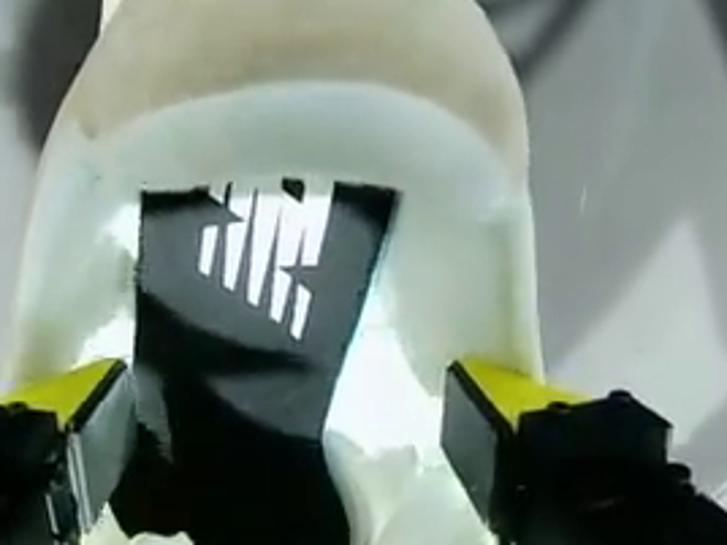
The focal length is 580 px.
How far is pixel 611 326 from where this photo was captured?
0.746 feet

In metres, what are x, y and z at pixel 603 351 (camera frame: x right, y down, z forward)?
(0.103, 0.037, 0.233)

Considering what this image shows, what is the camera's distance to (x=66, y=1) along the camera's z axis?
0.429 ft

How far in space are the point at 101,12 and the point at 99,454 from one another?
0.117m

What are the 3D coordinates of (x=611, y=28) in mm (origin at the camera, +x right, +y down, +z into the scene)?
(86, -77, 169)

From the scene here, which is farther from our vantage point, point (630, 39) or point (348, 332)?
point (630, 39)

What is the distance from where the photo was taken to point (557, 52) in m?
0.168

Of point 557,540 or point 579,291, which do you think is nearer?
point 557,540

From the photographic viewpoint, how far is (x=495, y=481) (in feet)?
0.281

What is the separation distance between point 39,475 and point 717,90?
0.241 metres

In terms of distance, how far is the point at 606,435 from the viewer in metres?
0.077

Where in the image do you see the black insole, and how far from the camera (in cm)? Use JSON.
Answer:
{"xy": [264, 345], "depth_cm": 14.2}

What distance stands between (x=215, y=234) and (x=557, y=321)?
0.144 meters

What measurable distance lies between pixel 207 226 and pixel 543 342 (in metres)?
0.148

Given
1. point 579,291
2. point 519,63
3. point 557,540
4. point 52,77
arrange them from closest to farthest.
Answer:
1. point 557,540
2. point 52,77
3. point 519,63
4. point 579,291

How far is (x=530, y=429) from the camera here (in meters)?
0.081

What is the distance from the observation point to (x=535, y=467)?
7.5cm

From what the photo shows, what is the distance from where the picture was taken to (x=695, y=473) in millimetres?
312

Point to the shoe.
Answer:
(294,61)
